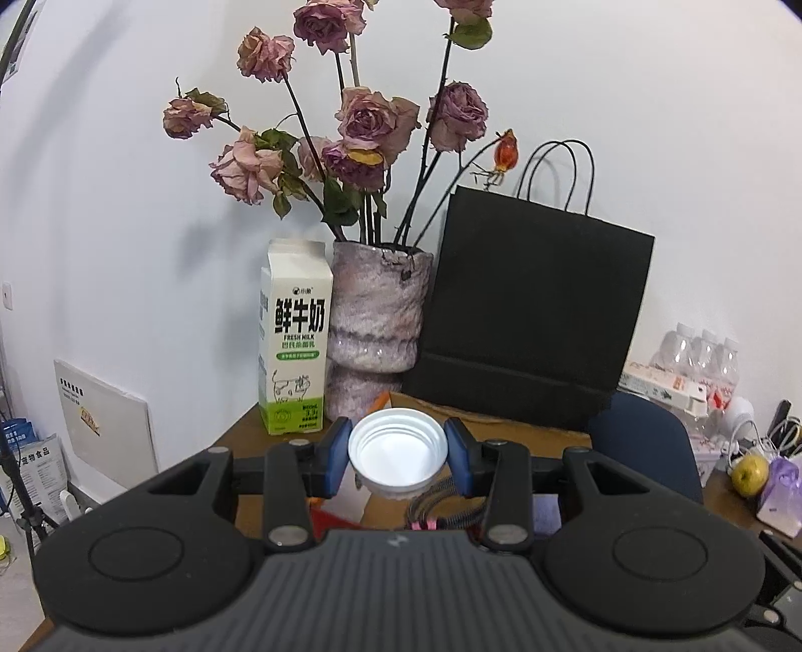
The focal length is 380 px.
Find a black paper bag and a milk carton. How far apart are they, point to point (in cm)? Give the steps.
Black paper bag: at (531, 311), depth ≈ 41.6 cm
Milk carton: at (293, 345), depth ≈ 41.6 cm
Offset across the image ≈ 27.6 cm
Depth offset = 41.6 - 41.6 = 0.0 cm
Total distance = sqrt(offset across the image^2 + depth offset^2) = sqrt(27.6^2 + 0.0^2) = 27.6 cm
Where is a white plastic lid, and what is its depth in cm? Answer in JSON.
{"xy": [396, 451], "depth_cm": 13.5}
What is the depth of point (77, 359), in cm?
70.0
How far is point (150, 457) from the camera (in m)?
0.718
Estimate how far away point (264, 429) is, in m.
0.443
